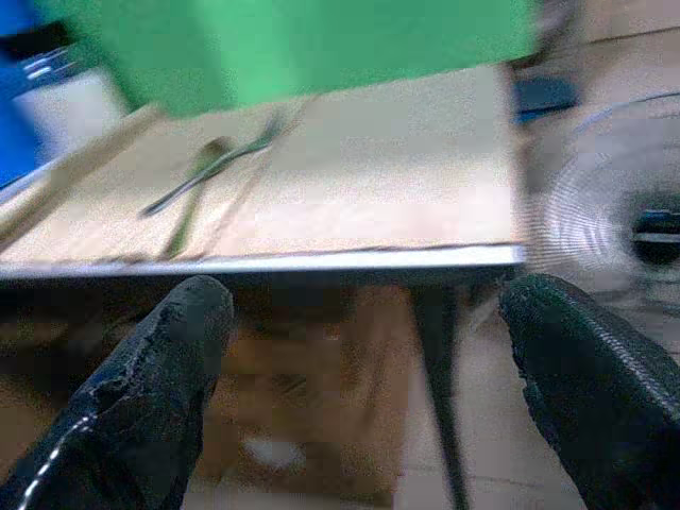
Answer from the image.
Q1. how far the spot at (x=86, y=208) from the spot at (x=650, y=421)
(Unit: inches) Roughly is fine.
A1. My estimate is 22 inches.

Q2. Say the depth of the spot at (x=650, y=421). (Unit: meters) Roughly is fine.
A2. 0.06 meters or so.

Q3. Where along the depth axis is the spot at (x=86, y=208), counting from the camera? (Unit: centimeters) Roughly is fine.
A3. 49 centimeters from the camera.

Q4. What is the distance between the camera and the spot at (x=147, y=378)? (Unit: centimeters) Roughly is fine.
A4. I'd say 7 centimeters.

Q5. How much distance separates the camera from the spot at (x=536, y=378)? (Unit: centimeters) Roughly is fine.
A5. It's about 9 centimeters away.

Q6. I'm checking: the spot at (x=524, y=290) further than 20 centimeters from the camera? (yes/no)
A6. no

